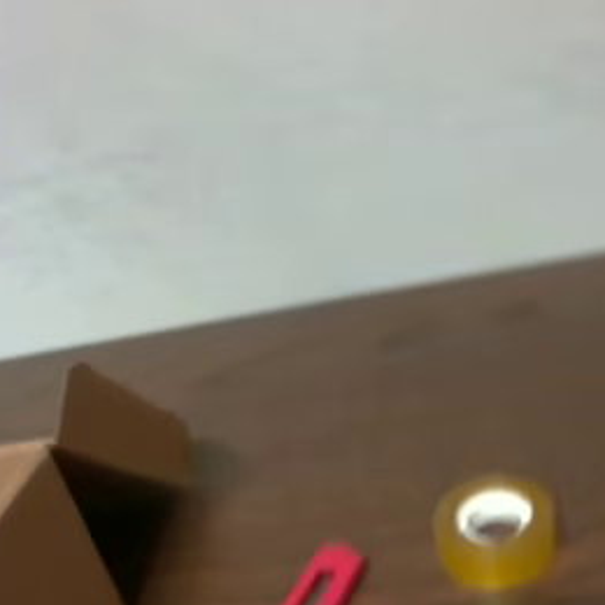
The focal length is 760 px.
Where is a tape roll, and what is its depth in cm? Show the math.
Location: (494, 513)
Opposite edges: (436, 532), (554, 532)
Span in the image = 554 - 436 = 118 px
Actual span ~ 5.2 cm
Depth = focal length * actual span / span in the image = 760 * 5.2 / 118 = 33.5 cm
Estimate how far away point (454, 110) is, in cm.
54.3
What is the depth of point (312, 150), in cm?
55.5
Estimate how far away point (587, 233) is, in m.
0.596
